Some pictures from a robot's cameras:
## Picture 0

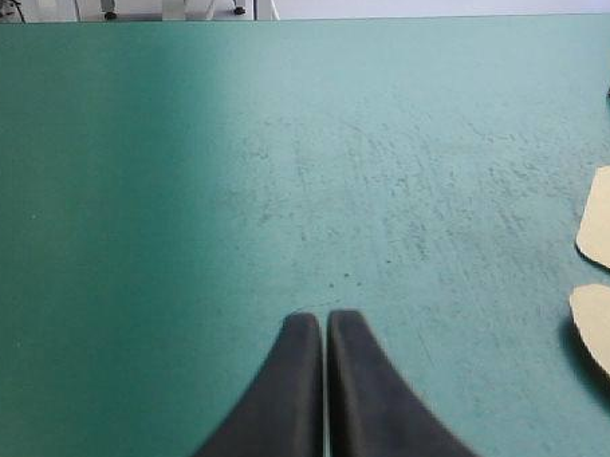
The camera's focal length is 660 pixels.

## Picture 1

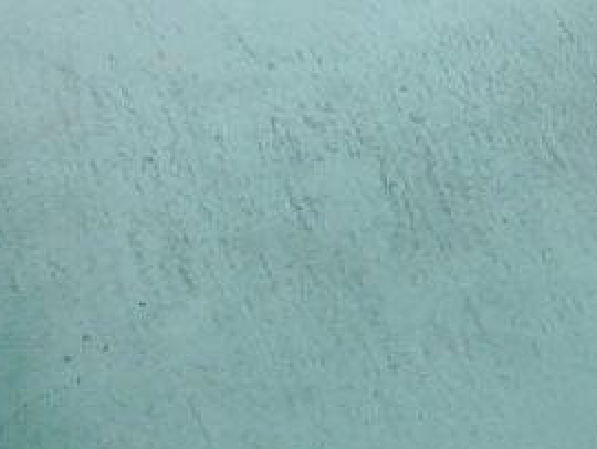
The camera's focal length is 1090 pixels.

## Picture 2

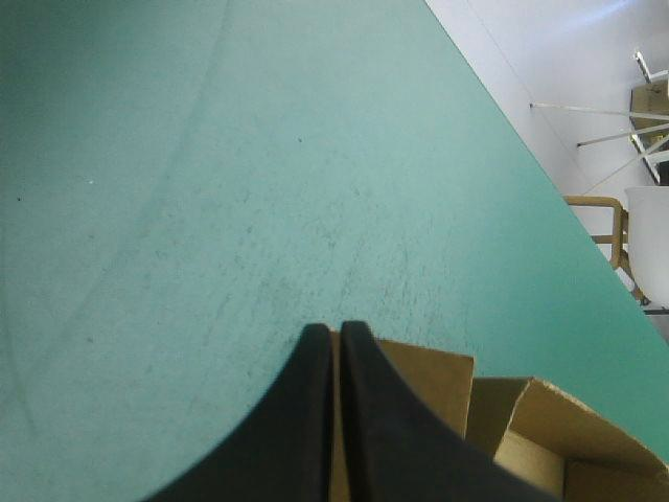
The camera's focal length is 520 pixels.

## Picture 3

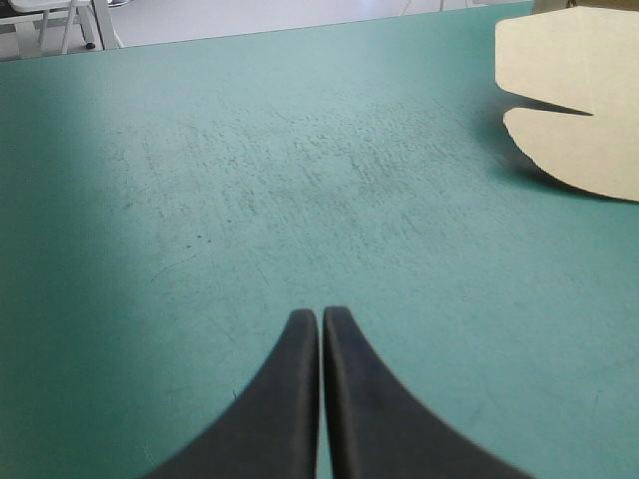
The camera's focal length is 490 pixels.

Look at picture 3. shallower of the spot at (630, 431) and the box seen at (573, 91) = spot at (630, 431)
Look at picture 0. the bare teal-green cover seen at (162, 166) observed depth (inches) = 20.1
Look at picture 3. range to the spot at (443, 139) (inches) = 21.5
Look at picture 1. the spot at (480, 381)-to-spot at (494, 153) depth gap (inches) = 3.9
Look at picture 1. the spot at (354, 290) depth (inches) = 20.6
